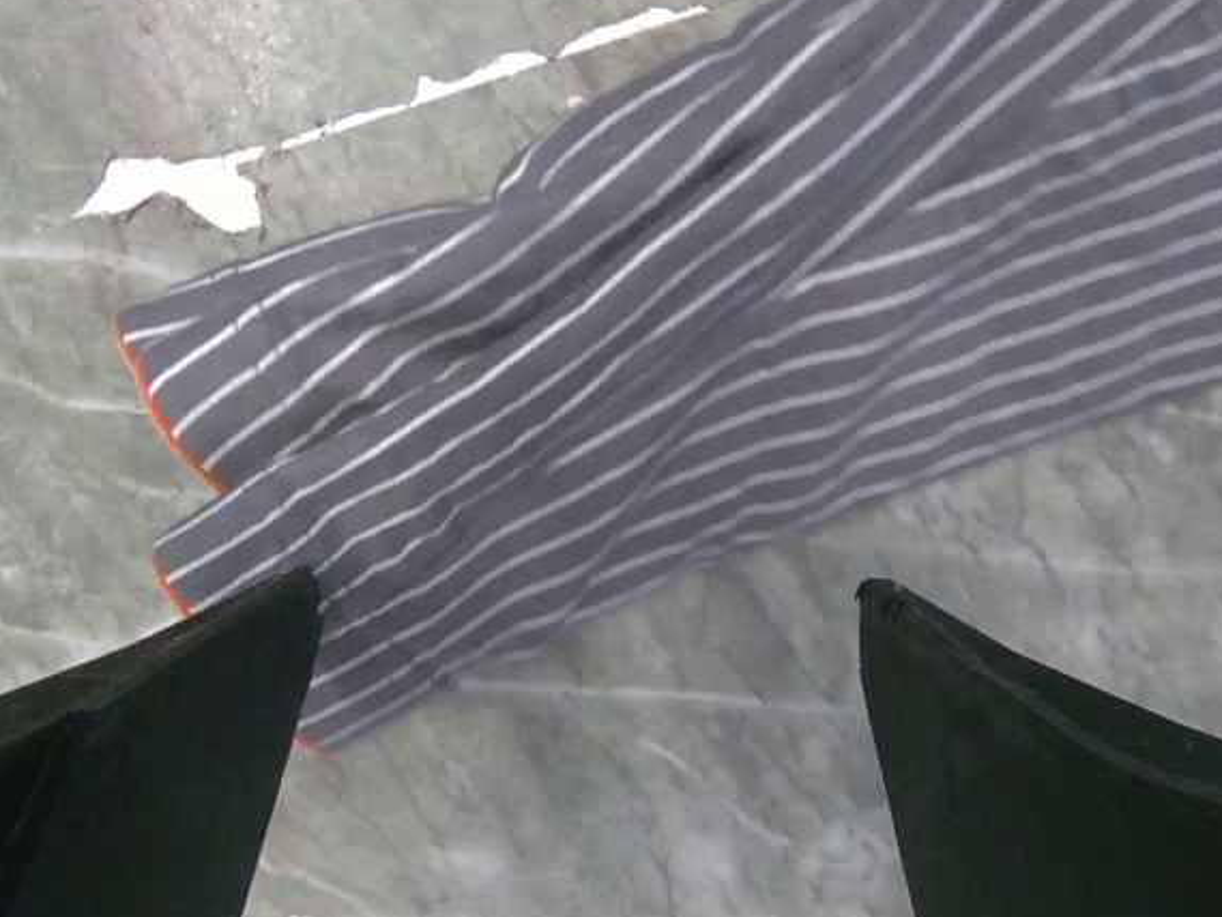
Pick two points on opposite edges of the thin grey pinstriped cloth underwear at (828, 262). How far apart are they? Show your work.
True size ~ 8.9 cm
Endpoints: (736, 26), (916, 484)
Size in pixels = sqrt((916 - 736)**2 + (484 - 26)**2) = 492 px
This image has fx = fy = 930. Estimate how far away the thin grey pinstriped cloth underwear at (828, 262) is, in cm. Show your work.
Depth = focal length * true size / size in pixels = 930 * 8.9 / 492 = 16.8 cm
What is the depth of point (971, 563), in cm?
19.0
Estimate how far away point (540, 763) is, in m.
0.21
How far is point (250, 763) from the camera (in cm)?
12.3
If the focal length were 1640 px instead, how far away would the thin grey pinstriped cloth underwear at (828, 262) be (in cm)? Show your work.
Depth = focal length * true size / size in pixels = 1640 * 8.9 / 492 = 29.7 cm
